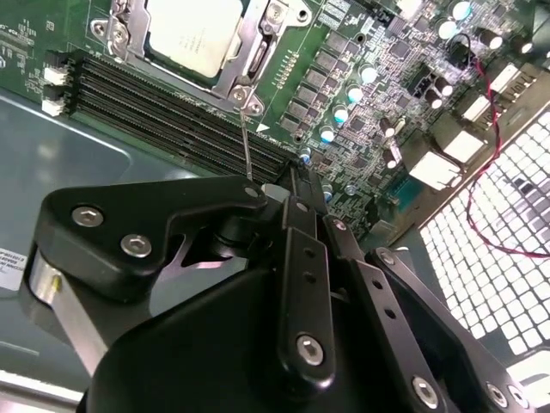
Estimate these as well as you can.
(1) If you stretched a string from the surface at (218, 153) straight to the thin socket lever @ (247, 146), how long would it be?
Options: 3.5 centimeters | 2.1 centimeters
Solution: 2.1 centimeters
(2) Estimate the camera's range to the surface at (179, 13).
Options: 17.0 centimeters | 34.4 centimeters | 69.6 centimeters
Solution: 17.0 centimeters
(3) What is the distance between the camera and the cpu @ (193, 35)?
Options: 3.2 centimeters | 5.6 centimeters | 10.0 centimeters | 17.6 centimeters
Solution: 17.6 centimeters
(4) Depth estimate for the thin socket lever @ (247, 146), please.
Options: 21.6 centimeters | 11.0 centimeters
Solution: 21.6 centimeters
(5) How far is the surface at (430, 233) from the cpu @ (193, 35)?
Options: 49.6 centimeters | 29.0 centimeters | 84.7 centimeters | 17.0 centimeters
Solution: 17.0 centimeters
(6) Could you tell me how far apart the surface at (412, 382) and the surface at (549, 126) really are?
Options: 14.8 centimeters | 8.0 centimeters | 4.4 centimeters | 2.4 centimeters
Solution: 14.8 centimeters
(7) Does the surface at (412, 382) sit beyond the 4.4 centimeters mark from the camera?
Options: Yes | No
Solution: Yes
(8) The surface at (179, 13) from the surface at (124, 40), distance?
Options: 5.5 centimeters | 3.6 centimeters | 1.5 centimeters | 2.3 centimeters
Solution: 3.6 centimeters
